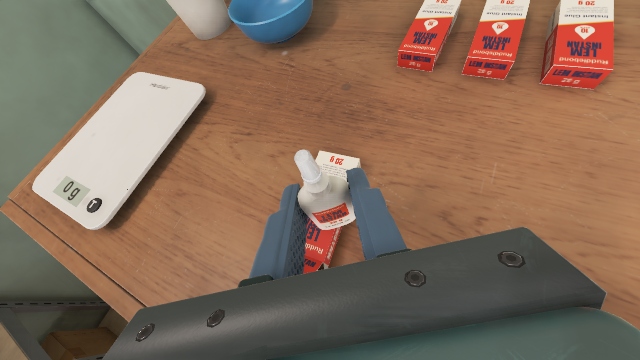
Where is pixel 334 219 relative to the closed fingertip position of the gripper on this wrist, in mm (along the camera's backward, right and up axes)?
(1, 5, -19)

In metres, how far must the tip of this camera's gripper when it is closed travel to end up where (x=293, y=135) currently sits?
0.142

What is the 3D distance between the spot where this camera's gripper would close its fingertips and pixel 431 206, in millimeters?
109

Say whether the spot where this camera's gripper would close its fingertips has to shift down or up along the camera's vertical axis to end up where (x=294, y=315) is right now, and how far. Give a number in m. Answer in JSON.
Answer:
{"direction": "down", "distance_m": 0.025}

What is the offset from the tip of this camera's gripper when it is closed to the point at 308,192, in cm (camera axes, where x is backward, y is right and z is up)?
(3.2, -1.0, 0.0)

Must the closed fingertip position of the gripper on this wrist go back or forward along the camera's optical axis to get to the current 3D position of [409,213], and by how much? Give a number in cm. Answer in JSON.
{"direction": "forward", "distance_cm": 5.7}

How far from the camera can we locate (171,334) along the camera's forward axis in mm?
61

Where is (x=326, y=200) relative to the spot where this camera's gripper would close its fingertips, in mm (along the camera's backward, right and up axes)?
(28, -1, -4)

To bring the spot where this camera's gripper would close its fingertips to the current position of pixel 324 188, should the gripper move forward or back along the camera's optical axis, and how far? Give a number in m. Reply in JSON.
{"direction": "back", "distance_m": 0.037}

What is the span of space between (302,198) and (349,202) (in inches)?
1.15

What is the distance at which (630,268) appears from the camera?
0.527 feet

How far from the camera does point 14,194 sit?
1.144 ft

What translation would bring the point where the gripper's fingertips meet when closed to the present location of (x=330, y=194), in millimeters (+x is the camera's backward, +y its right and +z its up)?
(30, 1, -1)

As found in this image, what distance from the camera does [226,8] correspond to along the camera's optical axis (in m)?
0.407

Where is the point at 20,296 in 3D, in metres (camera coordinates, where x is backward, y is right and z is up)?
(-0.793, -0.990, -0.385)

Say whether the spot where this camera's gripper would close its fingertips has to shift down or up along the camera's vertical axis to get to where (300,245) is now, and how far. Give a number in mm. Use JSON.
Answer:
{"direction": "down", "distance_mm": 26}

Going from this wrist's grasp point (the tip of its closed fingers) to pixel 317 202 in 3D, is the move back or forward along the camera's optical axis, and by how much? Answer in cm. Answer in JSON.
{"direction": "back", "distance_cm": 2.8}

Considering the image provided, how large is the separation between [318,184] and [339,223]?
57 millimetres

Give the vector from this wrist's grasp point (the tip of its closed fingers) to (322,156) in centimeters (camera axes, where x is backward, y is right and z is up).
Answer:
(-7.7, -0.2, 2.9)

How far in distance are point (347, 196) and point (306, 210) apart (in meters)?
0.024
